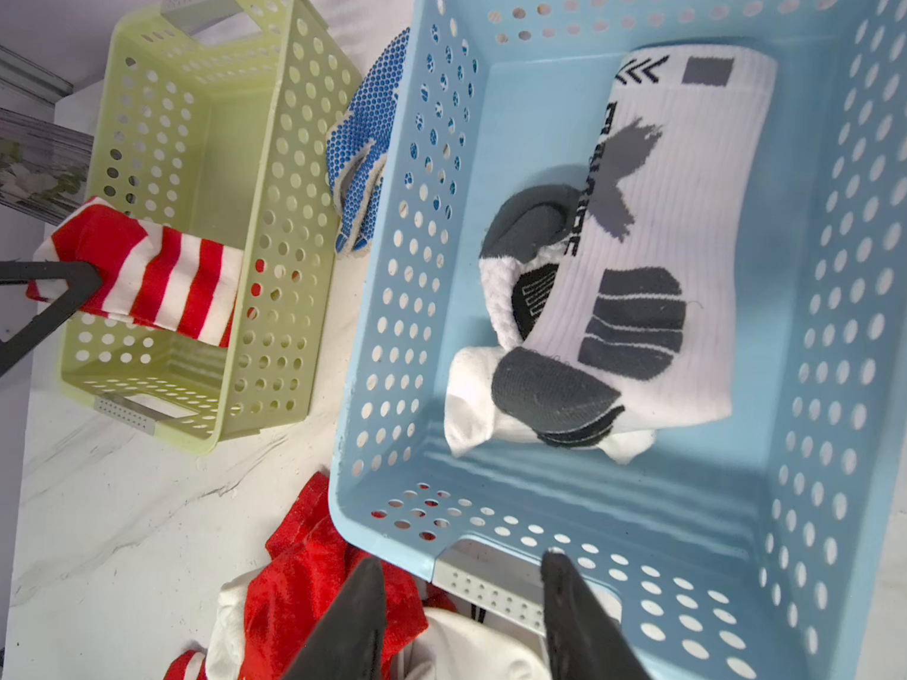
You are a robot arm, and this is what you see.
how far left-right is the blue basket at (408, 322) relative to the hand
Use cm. 3.2 left
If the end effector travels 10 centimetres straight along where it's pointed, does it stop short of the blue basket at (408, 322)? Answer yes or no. yes
